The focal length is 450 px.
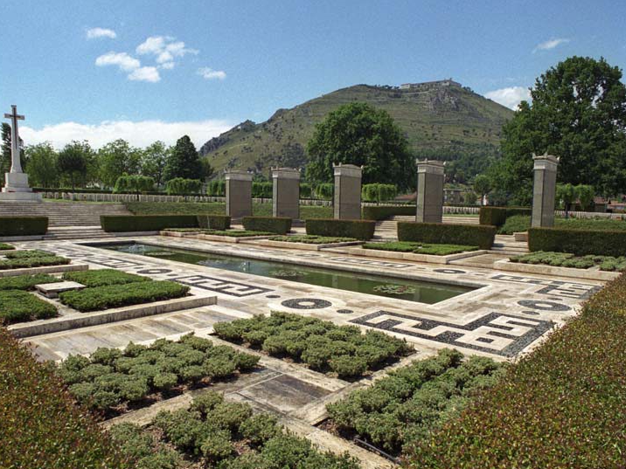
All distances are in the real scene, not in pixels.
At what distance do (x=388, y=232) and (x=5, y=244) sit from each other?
19.3 metres

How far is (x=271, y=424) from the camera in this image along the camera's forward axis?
3.74m

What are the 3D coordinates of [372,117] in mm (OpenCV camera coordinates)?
(6324, -12508, 48732)

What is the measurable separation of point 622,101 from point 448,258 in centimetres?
2794

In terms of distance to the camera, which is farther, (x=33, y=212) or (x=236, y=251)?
(x=33, y=212)

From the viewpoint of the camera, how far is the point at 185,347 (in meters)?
5.64

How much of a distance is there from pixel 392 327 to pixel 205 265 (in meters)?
8.33

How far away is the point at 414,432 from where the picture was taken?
3.59 metres

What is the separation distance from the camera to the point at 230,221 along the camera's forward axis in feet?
89.4

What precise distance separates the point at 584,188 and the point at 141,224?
28.3 meters

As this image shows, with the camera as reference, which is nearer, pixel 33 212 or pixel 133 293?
pixel 133 293

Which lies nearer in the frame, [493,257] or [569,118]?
[493,257]

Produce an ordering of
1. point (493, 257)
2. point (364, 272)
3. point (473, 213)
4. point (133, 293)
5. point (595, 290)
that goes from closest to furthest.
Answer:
1. point (133, 293)
2. point (595, 290)
3. point (364, 272)
4. point (493, 257)
5. point (473, 213)

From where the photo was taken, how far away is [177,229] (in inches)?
1017

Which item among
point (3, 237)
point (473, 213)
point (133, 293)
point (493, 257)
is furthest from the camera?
point (473, 213)

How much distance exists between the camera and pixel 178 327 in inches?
273

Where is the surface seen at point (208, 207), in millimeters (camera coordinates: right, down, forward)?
(-8797, -2249, 37041)

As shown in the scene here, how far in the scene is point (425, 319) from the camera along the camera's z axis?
7756mm

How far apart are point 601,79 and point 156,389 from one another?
131ft

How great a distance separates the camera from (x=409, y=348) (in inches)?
239

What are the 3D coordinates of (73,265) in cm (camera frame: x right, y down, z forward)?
(-645, 85, 1165)

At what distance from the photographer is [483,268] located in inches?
555

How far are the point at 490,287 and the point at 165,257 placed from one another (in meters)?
11.5
